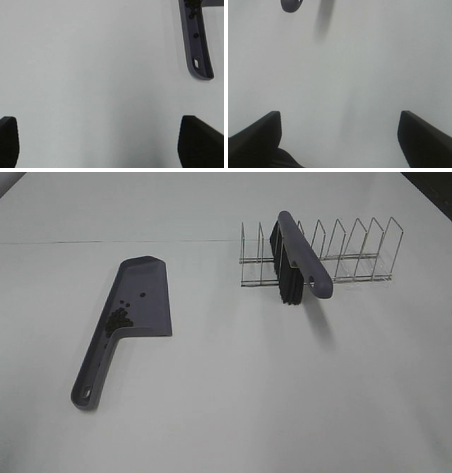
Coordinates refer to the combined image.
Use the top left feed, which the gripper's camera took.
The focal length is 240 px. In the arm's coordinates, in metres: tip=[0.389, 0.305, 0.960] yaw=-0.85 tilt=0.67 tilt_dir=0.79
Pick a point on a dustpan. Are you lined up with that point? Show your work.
Dustpan: at (199, 14)
Where the gripper would land, going straight down: (103, 142)
Offset right in the image ≈ 0.162 m
Offset up in the image ≈ 0.208 m
Image right, in the arm's axes = (cos(yaw), sin(yaw)) = (cos(-0.85), sin(-0.85)) = (0.660, -0.751)
Image up, in the arm's axes = (-sin(yaw), cos(yaw)) = (0.751, 0.660)
Move = offset right × image right + offset up × image up = 0.162 × (0.660, -0.751) + 0.208 × (0.751, 0.660) = (0.263, 0.016) m
Target = tip + move = (0.389, 0.305) + (0.263, 0.016) = (0.652, 0.321) m
Length of the move = √(0.263² + 0.016²) = 0.263 m
Lined up (within 0.02 m)? 0.263 ≥ 0.02, so no
